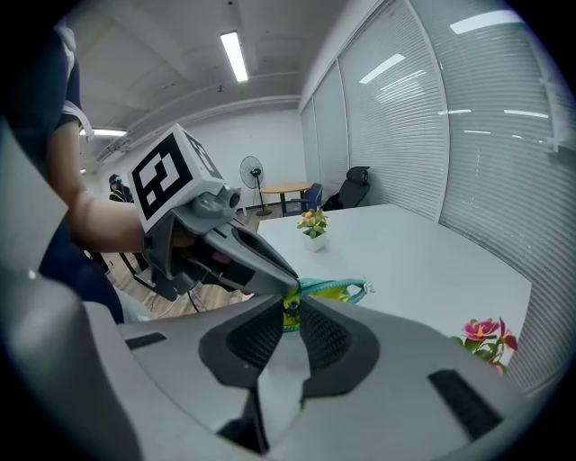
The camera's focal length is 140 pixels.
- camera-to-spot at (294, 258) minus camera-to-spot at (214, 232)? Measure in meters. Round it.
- 0.37 meters
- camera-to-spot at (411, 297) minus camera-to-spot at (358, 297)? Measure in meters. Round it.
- 0.12 meters
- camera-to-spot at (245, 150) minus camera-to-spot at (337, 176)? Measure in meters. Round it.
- 1.24 meters
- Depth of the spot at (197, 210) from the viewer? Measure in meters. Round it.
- 0.10 meters
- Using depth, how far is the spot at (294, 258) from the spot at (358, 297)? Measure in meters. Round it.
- 0.35 meters
